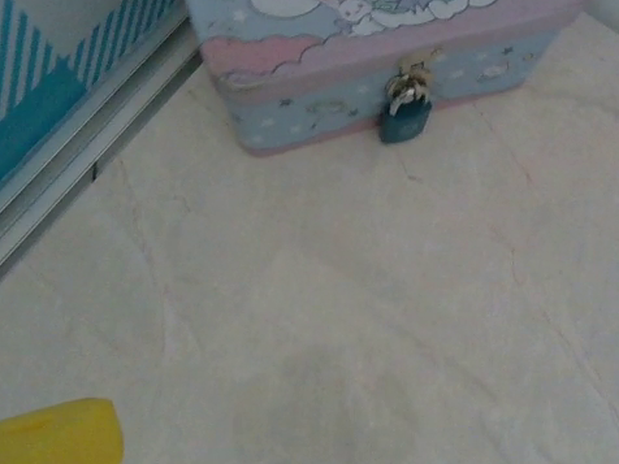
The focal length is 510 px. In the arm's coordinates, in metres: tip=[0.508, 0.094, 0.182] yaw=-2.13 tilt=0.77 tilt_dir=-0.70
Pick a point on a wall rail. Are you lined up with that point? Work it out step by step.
Wall rail: pixel (63, 139)
Going straight down, the gripper lands at: (324, 404)
Gap right in the image ~ -0.154 m
Gap up in the image ~ 0.147 m
Image right, in the arm's axes = (cos(yaw), sin(yaw)) = (cos(-2.13), sin(-2.13)) = (-0.531, -0.848)
Image up, in the arm's axes = (-sin(yaw), cos(yaw)) = (0.848, -0.531)
Move = gap right * image right + gap up * image up = -0.154 * (-0.531, -0.848) + 0.147 * (0.848, -0.531) = (0.206, 0.053) m
New position = tip + move = (0.508, 0.094) + (0.206, 0.053) = (0.714, 0.147) m
Length of the move = sqrt(0.206**2 + 0.053**2) = 0.213 m
Lined up (within 0.02 m)? 0.213 >= 0.02, so no
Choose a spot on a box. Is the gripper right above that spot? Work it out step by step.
Box: pixel (310, 87)
Going straight down, the gripper lands at: (324, 404)
Gap right in the image ~ -0.011 m
Gap up in the image ~ 0.127 m
Image right, in the arm's axes = (cos(yaw), sin(yaw)) = (cos(-2.13), sin(-2.13)) = (-0.531, -0.848)
Image up, in the arm's axes = (-sin(yaw), cos(yaw)) = (0.848, -0.531)
Move = gap right * image right + gap up * image up = -0.011 * (-0.531, -0.848) + 0.127 * (0.848, -0.531) = (0.114, -0.058) m
New position = tip + move = (0.508, 0.094) + (0.114, -0.058) = (0.622, 0.036) m
Length of the move = sqrt(0.114**2 + (-0.058)**2) = 0.128 m
Lined up (within 0.02 m)? 0.128 >= 0.02, so no
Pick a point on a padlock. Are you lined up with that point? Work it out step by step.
Padlock: pixel (407, 120)
Going straight down, the gripper lands at: (324, 404)
Gap right in the image ~ 0.037 m
Gap up in the image ~ 0.135 m
Image right, in the arm's axes = (cos(yaw), sin(yaw)) = (cos(-2.13), sin(-2.13)) = (-0.531, -0.848)
Image up, in the arm's axes = (-sin(yaw), cos(yaw)) = (0.848, -0.531)
Move = gap right * image right + gap up * image up = 0.037 * (-0.531, -0.848) + 0.135 * (0.848, -0.531) = (0.095, -0.103) m
New position = tip + move = (0.508, 0.094) + (0.095, -0.103) = (0.603, -0.009) m
Length of the move = sqrt(0.095**2 + (-0.103)**2) = 0.140 m
Lined up (within 0.02 m)? 0.140 >= 0.02, so no
